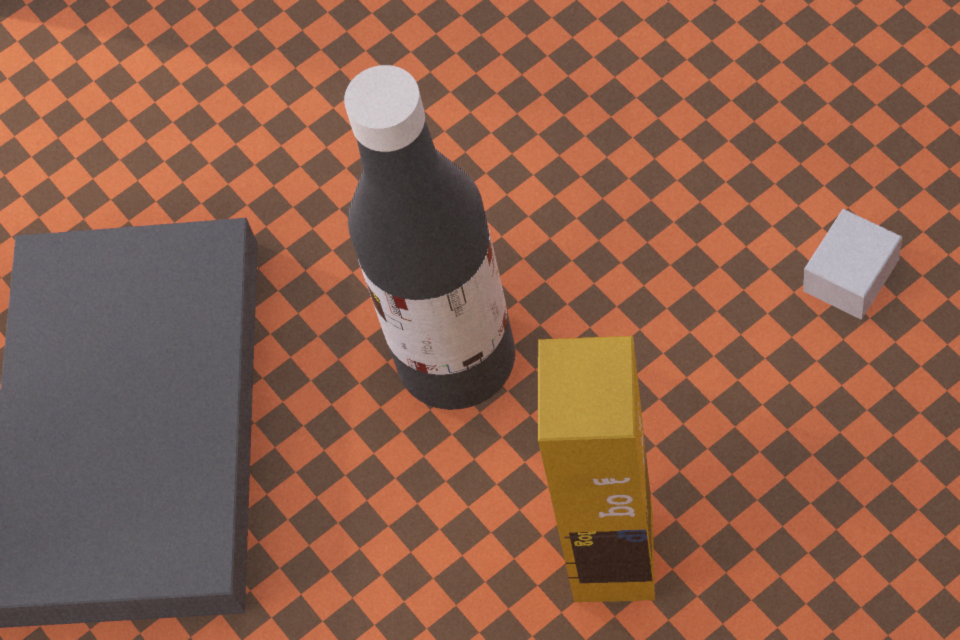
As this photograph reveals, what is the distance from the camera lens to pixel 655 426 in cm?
98.4

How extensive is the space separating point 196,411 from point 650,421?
21.9 cm

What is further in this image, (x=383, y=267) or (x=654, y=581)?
(x=654, y=581)

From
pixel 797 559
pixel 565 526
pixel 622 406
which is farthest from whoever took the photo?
pixel 797 559

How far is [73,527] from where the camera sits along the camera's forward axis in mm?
964

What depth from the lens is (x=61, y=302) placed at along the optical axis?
102.2 centimetres

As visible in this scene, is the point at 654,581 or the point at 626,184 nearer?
the point at 654,581

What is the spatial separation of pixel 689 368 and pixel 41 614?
331 mm

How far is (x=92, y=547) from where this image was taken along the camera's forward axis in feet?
3.144

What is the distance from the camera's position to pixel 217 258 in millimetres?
1023

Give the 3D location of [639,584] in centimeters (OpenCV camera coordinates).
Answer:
(7.2, 12.0, 92.4)

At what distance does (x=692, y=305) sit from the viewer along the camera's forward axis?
3.319 feet

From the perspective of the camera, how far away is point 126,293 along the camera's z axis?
3.347 feet

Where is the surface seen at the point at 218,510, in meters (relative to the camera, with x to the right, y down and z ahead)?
(-0.123, 0.089, 0.960)

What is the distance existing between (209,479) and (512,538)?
146mm

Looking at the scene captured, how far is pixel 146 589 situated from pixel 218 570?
34mm

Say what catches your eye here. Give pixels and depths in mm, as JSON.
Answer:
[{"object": "box", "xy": [127, 423], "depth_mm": 986}]

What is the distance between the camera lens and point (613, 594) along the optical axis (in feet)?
3.073
